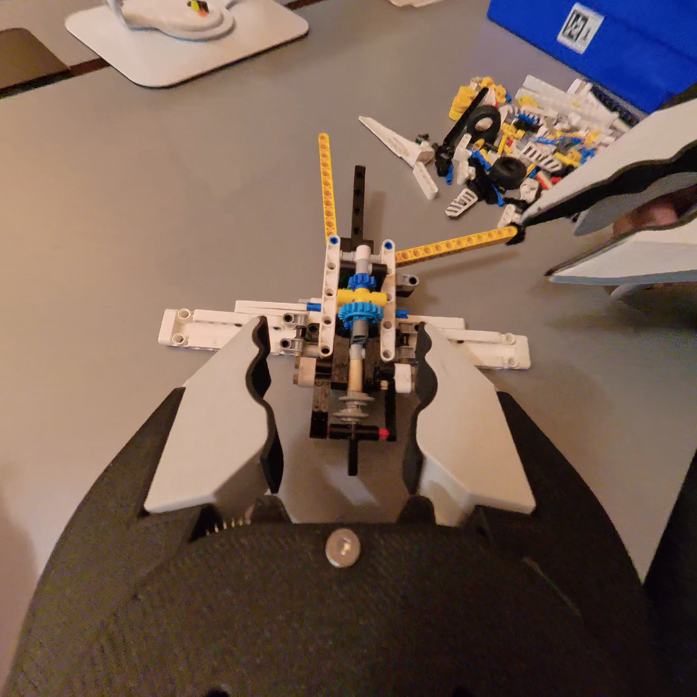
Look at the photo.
Query: Tell me whether the surface at 182,422 is closer to the camera than the black beam @ 358,200.
Result: Yes
Query: Could you check which is nearer to the camera, the grey table @ 151,188 or the blue bin @ 603,49?
Result: The grey table
Query: What's the camera depth reading for the building-brick model @ 358,301? Give it in cm.
Result: Roughly 14.4 centimetres
